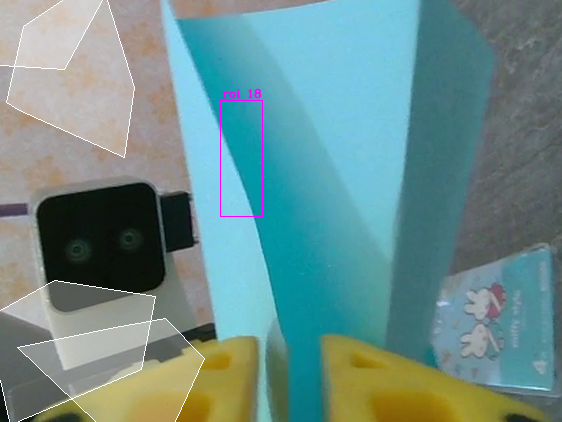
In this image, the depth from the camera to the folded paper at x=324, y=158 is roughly 113 millimetres.
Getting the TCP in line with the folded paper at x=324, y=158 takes 7 millimetres to the right and 24 millimetres up.
